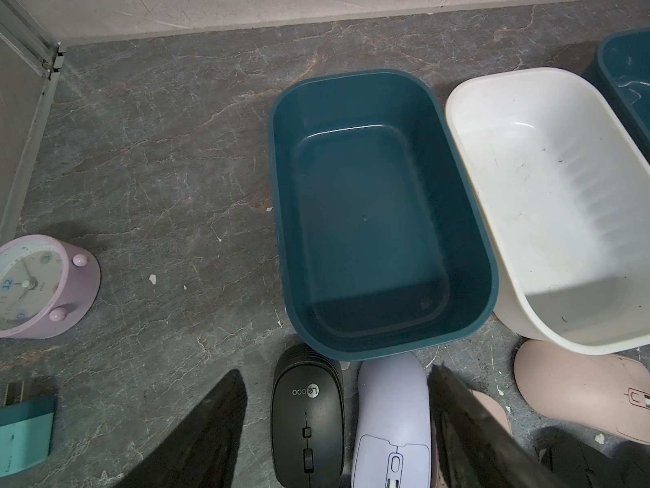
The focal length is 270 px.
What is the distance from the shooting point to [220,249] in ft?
0.946

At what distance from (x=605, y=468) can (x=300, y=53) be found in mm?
499

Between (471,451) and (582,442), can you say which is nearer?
(471,451)

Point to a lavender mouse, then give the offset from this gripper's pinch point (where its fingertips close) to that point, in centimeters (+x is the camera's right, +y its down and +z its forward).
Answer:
[392,418], offset (4.6, 7.5, 11.0)

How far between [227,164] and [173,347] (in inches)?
7.30

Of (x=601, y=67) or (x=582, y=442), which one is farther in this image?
(x=601, y=67)

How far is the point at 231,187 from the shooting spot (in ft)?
1.015

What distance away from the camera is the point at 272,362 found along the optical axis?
0.253 meters

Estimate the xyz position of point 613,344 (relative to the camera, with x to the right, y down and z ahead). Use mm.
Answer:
(202, 66, 183)

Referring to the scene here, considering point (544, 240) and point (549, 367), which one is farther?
point (544, 240)

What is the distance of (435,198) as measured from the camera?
27.1cm

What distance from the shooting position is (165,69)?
1.206ft

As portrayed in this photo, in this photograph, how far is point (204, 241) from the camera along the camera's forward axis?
0.292 metres

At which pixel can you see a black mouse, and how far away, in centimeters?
(308, 418), 21.4 centimeters

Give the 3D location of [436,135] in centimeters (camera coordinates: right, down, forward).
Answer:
(10.7, -9.8, 25.3)

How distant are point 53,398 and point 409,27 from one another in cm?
56.1

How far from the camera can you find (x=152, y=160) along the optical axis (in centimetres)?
32.4

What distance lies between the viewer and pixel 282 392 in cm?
22.0

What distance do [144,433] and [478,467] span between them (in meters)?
0.277
